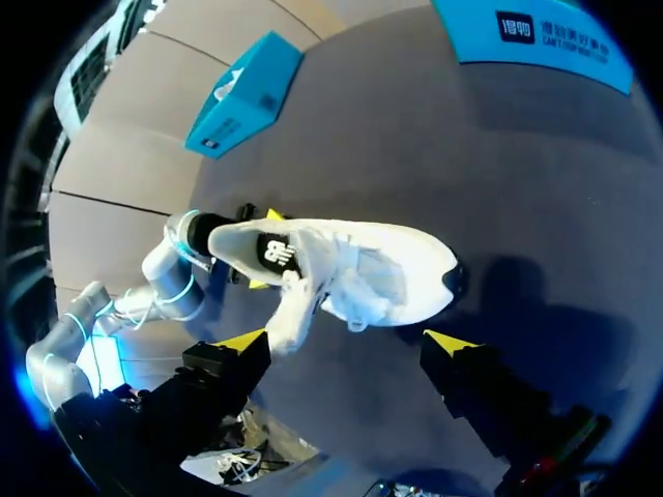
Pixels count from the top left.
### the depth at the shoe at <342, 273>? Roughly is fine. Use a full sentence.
Relative to the camera, the shoe at <342, 273> sits at a depth of 182 mm.

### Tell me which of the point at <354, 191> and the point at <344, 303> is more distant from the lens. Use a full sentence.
Between the point at <354, 191> and the point at <344, 303>, the greater distance from the camera belongs to the point at <354, 191>.

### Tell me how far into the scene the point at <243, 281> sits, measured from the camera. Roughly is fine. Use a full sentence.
The camera is separated from the point at <243, 281> by 402 mm.

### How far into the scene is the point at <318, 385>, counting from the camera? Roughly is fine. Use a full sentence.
The camera's distance to the point at <318, 385> comes out to 276 mm.

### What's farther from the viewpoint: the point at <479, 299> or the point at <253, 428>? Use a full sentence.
Between the point at <479, 299> and the point at <253, 428>, the one lying at greater depth is the point at <253, 428>.

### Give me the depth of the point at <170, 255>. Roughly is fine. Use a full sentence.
The range from the camera to the point at <170, 255> is 339 mm.

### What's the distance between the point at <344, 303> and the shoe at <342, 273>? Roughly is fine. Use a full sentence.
A straight line from the point at <344, 303> to the shoe at <342, 273> would be 25 mm long.

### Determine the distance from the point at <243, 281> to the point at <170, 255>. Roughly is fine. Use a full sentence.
As the crow flies, the point at <243, 281> to the point at <170, 255> is 174 mm.

